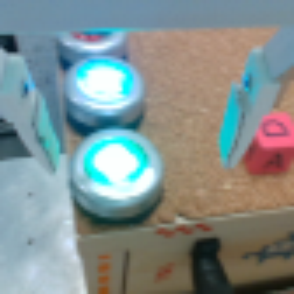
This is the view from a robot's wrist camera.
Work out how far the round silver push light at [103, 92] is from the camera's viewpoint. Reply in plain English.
By my estimate, the round silver push light at [103, 92] is 29.6 centimetres from the camera.
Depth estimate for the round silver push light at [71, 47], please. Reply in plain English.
The depth of the round silver push light at [71, 47] is 33.5 centimetres.
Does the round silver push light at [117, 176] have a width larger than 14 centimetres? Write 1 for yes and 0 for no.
0
